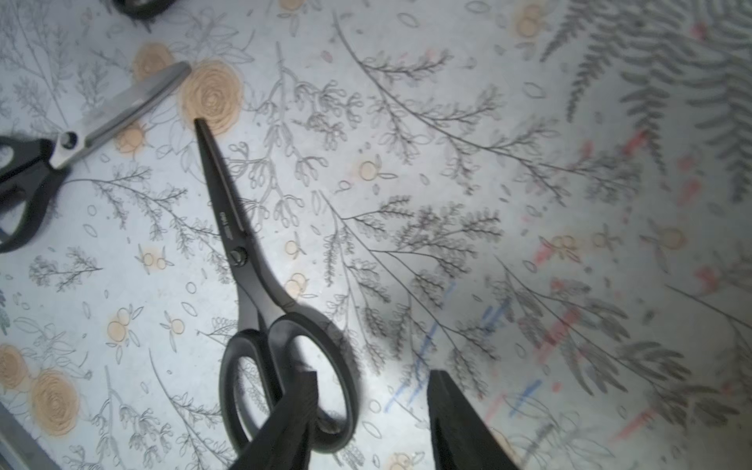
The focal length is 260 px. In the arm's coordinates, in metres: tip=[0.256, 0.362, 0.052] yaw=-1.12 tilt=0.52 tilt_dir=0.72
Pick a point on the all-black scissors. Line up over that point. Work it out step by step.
All-black scissors: pixel (243, 259)
Where the gripper would land: (384, 347)
Offset right in the picture ≈ -0.073 m
Offset up in the picture ≈ 0.039 m
Picture right, in the arm's axes = (cos(yaw), sin(yaw)) = (cos(-1.12), sin(-1.12)) = (0.436, -0.900)
Picture up, in the arm's axes = (-sin(yaw), cos(yaw)) = (0.900, 0.436)
Move = offset right × picture right + offset up × picture up = -0.073 × (0.436, -0.900) + 0.039 × (0.900, 0.436) = (0.003, 0.083) m
New position = tip + move = (0.256, 0.362) + (0.003, 0.083) = (0.259, 0.445) m
Length of the move = √(0.003² + 0.083²) = 0.083 m
Lined up already (within 0.02 m)? 0.083 ≥ 0.02, so no
